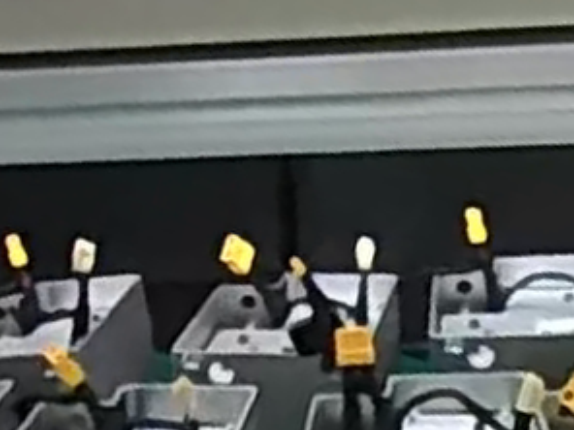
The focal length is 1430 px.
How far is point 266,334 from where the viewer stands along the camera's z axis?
98.3cm

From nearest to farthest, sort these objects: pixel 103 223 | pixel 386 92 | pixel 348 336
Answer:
pixel 386 92
pixel 348 336
pixel 103 223

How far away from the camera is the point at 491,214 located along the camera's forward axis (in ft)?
3.308

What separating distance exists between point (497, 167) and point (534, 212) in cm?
4.5

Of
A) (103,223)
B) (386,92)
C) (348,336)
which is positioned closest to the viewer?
(386,92)

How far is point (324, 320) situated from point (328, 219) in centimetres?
24.5

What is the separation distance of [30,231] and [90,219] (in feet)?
0.179

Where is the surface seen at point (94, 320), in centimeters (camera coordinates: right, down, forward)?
(-12.7, 7.0, 94.5)

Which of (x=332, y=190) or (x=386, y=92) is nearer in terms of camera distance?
(x=386, y=92)

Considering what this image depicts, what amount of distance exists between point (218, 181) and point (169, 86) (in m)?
0.629

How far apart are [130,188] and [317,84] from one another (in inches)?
22.85

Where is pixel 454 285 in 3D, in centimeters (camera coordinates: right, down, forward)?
(11.8, 5.0, 100.4)

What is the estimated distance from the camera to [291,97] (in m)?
0.444

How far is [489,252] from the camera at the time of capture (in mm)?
1012

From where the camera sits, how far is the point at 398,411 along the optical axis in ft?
2.738

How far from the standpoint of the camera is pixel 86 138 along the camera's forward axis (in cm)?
43.7

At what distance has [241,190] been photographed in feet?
3.513

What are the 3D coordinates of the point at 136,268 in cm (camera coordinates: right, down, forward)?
(-10.8, 3.8, 103.0)

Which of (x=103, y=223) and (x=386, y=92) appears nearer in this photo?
(x=386, y=92)

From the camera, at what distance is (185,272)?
1058 millimetres

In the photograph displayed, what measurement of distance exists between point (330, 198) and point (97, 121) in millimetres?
669

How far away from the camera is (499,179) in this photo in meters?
1.008
